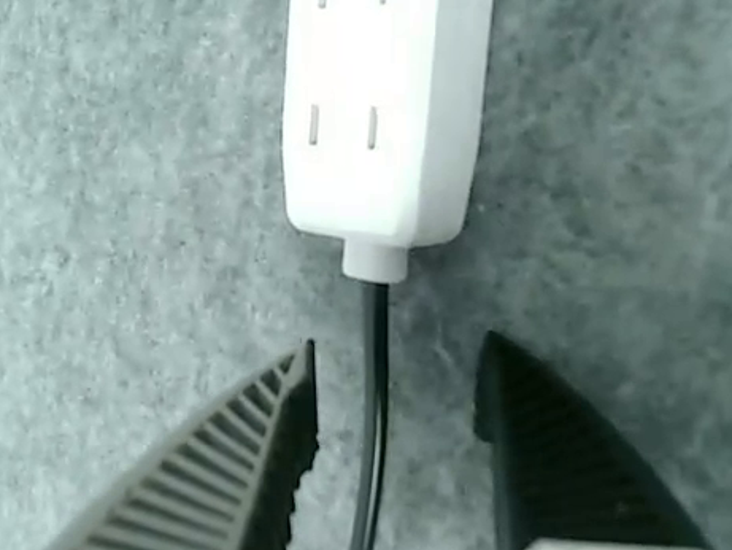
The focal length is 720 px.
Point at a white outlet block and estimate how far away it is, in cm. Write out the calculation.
Position in the image: (386, 85)
Endpoints: (284, 91), (482, 106)
Size in pixels = √((482 - 284)² + (106 - 91)²) = 199 px
Actual size ≈ 3.5 cm
Distance = focal length · actual size / size in pixels = 720 · 3.5 / 199 = 12.7 cm
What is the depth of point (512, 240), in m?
0.127
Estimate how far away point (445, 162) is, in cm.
12.2
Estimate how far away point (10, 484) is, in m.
0.253
